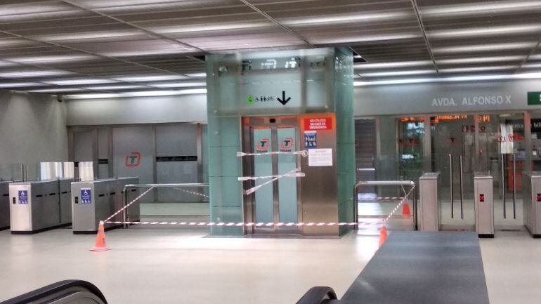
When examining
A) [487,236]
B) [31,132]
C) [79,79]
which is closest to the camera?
[487,236]

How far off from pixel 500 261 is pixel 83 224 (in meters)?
8.10

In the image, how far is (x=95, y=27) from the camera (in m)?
8.92

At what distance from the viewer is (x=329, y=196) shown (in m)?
11.3

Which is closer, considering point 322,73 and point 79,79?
point 322,73

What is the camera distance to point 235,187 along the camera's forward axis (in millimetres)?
11758

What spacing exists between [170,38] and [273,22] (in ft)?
6.28

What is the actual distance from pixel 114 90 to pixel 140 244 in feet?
26.6

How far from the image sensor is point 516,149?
1752 cm

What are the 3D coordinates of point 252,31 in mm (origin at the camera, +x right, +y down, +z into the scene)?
(-263, -1775, 9547)

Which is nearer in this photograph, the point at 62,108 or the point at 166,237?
the point at 166,237

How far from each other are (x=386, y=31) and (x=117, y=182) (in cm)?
705

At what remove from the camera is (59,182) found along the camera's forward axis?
47.4ft

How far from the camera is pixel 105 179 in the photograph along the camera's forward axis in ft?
46.2

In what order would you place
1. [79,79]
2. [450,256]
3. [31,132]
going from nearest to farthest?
[450,256] → [79,79] → [31,132]

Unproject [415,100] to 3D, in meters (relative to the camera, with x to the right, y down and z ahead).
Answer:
(3.97, -1.42, 17.80)

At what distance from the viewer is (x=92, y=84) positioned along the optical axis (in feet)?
54.1

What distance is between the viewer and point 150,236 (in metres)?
12.2

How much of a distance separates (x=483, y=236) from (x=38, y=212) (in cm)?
883

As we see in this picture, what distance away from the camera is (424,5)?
8.02m

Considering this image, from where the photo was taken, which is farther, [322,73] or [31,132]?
[31,132]

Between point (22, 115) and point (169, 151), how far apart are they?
445 centimetres

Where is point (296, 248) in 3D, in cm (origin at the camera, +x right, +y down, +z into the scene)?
(40, 152, 1018)
